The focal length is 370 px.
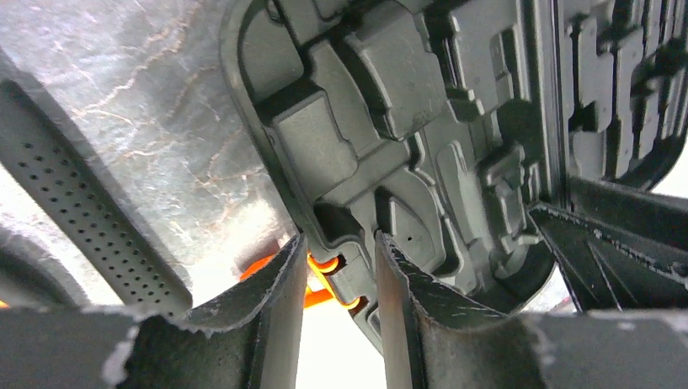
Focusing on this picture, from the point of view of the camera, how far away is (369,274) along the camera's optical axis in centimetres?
17.7

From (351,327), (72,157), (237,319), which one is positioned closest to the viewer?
(237,319)

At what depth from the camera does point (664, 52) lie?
24.3 cm

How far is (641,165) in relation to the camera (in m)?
0.28

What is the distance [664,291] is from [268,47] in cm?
20.5

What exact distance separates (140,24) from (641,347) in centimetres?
15.0

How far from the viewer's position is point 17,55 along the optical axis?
0.11m

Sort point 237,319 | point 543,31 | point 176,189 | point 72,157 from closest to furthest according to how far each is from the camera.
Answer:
point 237,319 < point 72,157 < point 176,189 < point 543,31

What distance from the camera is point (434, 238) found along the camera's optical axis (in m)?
0.20

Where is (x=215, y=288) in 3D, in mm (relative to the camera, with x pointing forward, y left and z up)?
(174, 61, -45)

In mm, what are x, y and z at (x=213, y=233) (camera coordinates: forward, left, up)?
(163, 58, -18)

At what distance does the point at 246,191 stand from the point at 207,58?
57mm

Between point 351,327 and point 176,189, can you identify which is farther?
point 351,327

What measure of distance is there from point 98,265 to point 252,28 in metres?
0.10

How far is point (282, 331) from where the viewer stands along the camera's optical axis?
80 mm

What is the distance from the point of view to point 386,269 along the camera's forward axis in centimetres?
10.6

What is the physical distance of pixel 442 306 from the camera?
0.08 metres

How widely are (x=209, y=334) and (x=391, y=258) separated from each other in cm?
7.6

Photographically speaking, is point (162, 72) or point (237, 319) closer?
point (237, 319)

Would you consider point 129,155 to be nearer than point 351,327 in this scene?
Yes

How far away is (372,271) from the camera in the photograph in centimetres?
17.9

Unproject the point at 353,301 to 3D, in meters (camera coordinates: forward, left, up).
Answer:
(0.178, -0.005, -0.052)
